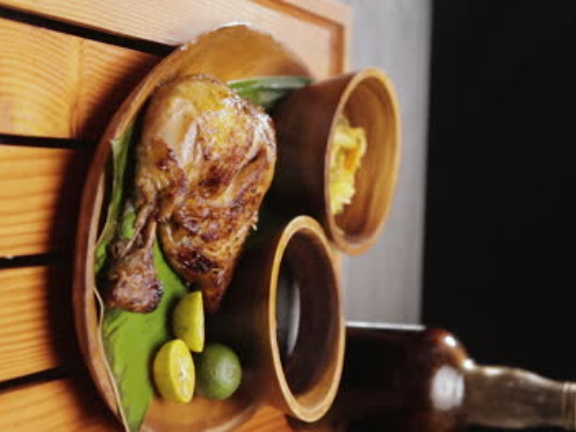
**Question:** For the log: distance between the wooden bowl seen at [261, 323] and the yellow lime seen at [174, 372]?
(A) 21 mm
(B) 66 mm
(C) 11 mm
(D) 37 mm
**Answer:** B

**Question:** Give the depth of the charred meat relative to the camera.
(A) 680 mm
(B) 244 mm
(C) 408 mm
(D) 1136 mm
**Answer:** A

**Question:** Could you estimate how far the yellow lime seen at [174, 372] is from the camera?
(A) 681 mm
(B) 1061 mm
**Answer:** A

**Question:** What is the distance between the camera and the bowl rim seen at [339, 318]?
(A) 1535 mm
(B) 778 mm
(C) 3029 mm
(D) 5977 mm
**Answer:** B

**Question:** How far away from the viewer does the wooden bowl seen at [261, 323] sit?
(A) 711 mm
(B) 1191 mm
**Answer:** A

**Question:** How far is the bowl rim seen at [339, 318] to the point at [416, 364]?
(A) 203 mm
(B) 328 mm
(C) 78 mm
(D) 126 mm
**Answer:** C

